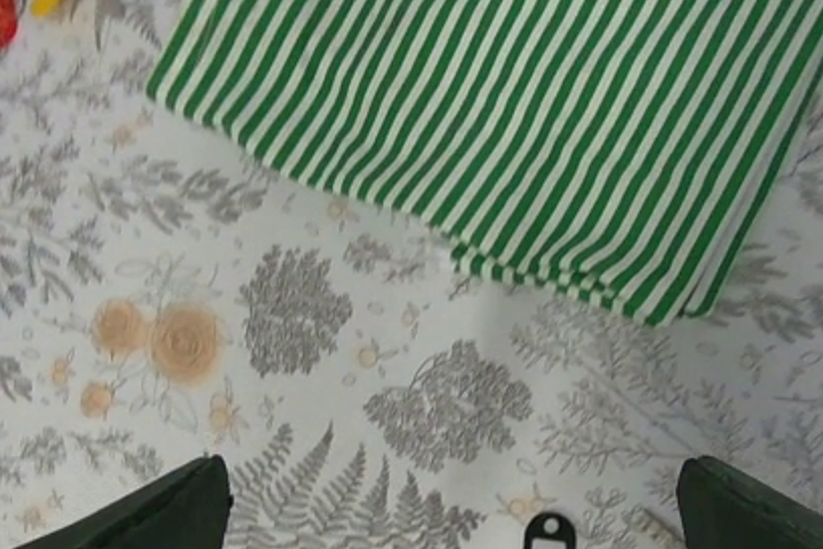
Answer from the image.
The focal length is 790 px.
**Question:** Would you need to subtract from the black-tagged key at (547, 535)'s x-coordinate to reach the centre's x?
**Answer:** yes

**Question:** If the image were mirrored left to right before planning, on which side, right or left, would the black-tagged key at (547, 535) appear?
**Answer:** left

